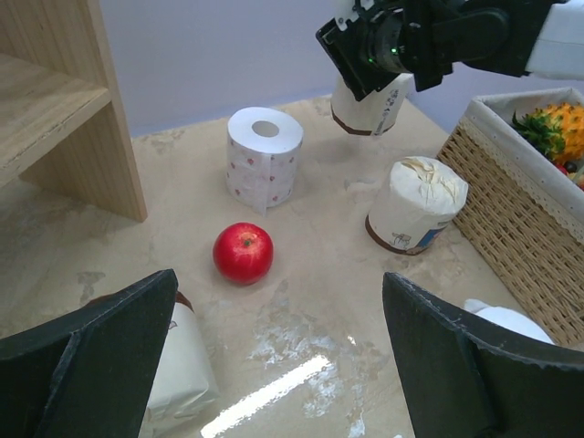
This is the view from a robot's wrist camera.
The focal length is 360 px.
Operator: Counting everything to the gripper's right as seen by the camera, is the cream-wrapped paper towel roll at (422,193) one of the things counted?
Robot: Yes
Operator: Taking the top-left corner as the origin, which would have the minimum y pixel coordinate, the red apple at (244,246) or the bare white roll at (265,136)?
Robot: The bare white roll
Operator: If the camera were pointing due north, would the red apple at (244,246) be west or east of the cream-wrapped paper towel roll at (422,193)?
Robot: West
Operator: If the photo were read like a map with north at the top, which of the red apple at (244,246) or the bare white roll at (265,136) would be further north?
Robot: The bare white roll
